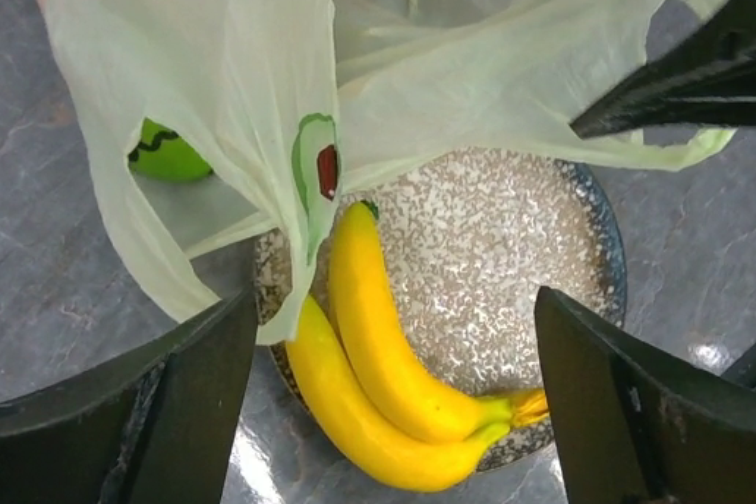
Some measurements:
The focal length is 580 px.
If I nudge the gripper to the left, will it move away from the bag at (315, 76)?
Answer: no
To place the bag at (315, 76) at the small yellow fruit at (397, 460), would a person move it down or up in the picture?
Answer: down
If we drive the gripper forward 20cm, do the fingertips stop short of the point where they'd be even with the bag at (315, 76)?
Answer: no
depth check: moving the bag at (315, 76) to the small yellow fruit at (397, 460), does it go closer to the camera or farther from it?
Answer: farther
